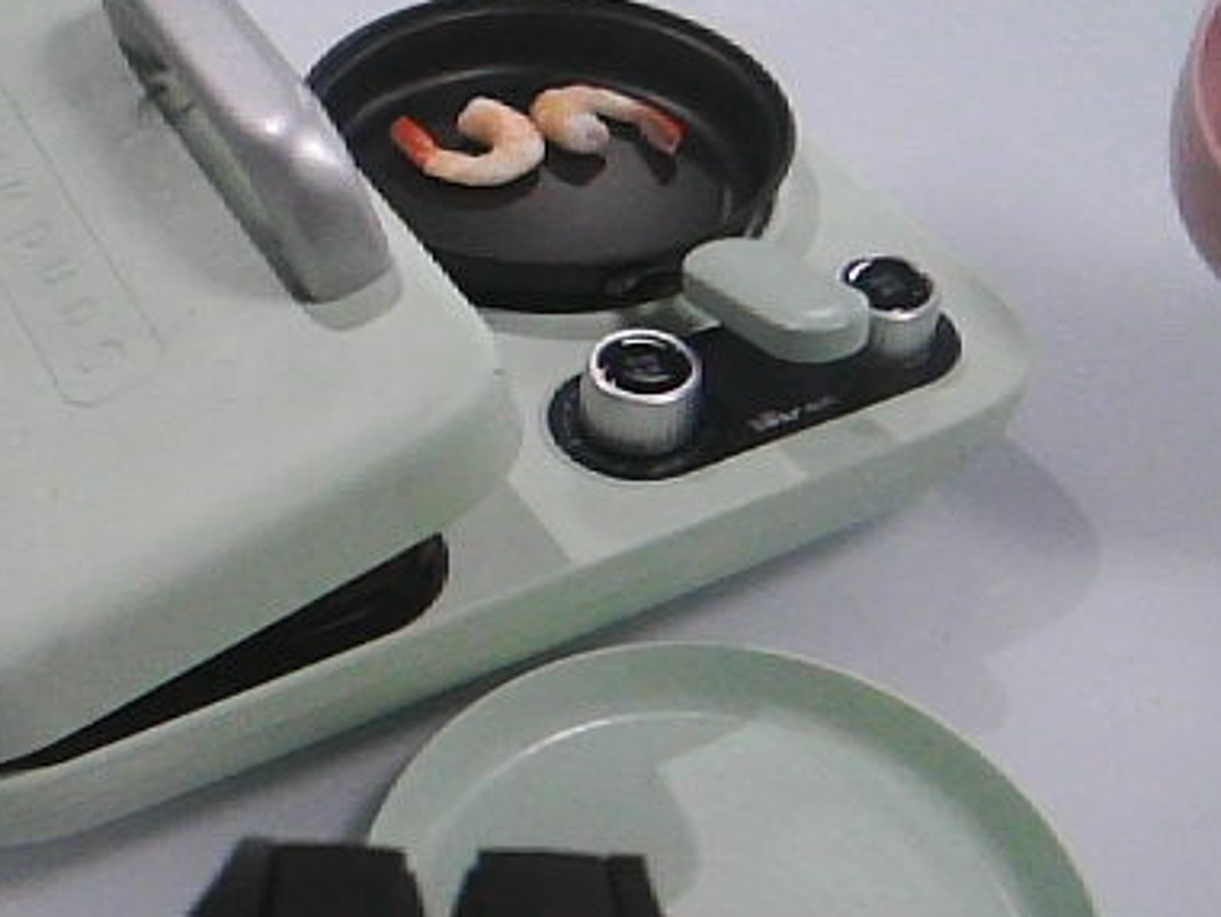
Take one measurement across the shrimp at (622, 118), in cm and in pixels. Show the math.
Physical size ≈ 5.1 cm
Edges: (533, 118), (677, 118)
Size in pixels = 677 - 533 = 144 px
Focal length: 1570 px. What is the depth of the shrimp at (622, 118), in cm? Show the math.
Depth = focal length · physical size / size in pixels = 1570 · 5.1 / 144 = 55.6 cm
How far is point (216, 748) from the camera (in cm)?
39.1
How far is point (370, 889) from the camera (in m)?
0.108
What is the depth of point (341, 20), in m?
0.712
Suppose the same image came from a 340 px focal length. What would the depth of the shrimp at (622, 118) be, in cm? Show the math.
Depth = focal length · physical size / size in pixels = 340 · 5.1 / 144 = 12.0 cm
